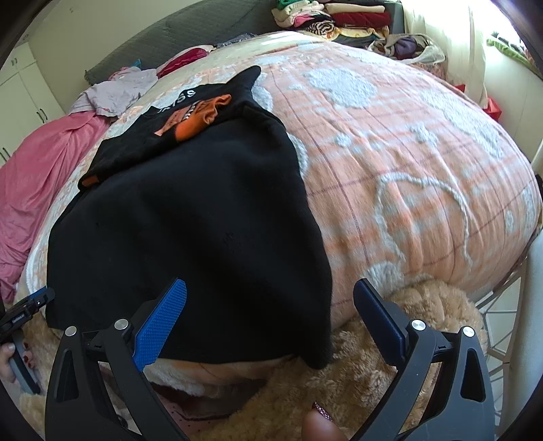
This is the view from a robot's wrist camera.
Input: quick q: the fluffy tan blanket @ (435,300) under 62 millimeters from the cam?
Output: no
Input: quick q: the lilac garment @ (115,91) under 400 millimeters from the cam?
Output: no
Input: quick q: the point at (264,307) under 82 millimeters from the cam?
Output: no
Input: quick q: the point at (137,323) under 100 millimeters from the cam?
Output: yes
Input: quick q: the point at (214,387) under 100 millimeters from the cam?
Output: no
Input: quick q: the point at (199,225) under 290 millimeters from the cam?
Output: yes
